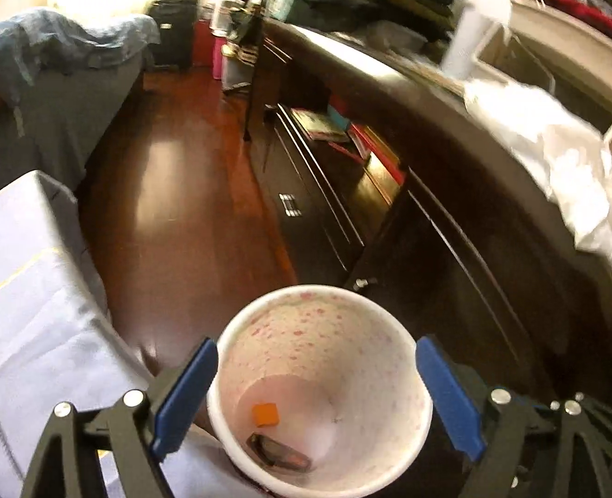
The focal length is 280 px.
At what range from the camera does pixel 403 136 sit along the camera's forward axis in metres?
0.336

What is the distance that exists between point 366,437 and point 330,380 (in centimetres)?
12.0

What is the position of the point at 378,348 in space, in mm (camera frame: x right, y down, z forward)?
(87, 120, 319)

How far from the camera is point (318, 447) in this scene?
368 mm

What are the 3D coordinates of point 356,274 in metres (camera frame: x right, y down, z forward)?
(0.087, 0.044, 0.488)

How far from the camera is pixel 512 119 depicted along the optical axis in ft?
0.614

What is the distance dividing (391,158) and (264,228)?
0.587 metres

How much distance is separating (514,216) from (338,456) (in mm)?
393

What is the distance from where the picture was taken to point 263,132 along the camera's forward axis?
965 mm

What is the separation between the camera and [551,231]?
169mm

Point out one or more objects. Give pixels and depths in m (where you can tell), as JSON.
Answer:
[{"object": "dark cigarette pack", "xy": [278, 452], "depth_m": 0.325}, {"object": "dark dresser", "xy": [410, 213], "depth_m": 0.347}, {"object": "orange square", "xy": [265, 414], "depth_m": 0.383}, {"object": "blue cloth", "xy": [8, 324]}, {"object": "white trash bin", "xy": [244, 338]}]

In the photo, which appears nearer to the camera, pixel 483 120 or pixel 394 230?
pixel 483 120

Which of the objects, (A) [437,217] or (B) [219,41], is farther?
(B) [219,41]

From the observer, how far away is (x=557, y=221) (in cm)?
16.2

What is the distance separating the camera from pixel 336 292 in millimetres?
302

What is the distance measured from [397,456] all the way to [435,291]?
0.646ft

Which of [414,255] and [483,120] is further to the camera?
[414,255]

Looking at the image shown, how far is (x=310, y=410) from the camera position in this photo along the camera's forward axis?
0.405 metres
